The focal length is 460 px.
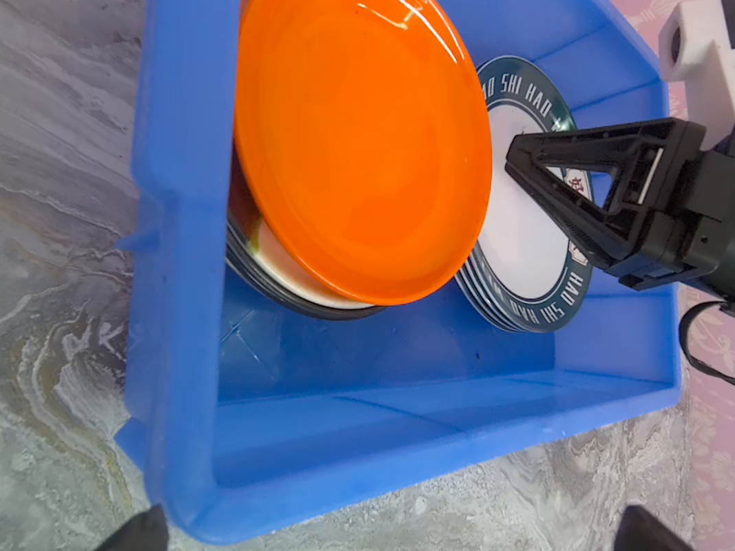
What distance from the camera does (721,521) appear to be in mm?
658

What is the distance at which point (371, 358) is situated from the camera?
0.871 feet

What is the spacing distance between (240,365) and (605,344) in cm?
29.2

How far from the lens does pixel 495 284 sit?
0.290m

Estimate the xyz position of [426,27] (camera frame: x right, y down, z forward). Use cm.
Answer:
(3.0, -11.9, 23.4)

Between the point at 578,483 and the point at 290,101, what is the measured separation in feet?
1.329

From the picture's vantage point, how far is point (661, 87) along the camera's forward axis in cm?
34.7

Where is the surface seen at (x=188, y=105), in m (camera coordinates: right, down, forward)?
(-0.042, -0.038, 0.112)

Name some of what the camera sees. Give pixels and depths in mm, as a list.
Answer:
- glossy orange plate (357,126): 216 mm

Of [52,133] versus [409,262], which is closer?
[52,133]

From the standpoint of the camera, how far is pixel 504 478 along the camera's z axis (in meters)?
0.348

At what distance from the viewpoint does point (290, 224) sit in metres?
0.180

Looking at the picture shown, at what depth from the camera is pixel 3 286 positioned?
16.7 centimetres

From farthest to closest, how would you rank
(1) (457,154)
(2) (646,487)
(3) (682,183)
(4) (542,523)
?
1. (2) (646,487)
2. (4) (542,523)
3. (1) (457,154)
4. (3) (682,183)

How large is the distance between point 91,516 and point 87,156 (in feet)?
0.418

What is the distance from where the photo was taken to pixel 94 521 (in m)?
0.180

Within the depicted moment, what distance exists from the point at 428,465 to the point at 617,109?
33.9 centimetres

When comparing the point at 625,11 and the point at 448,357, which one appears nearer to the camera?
the point at 448,357
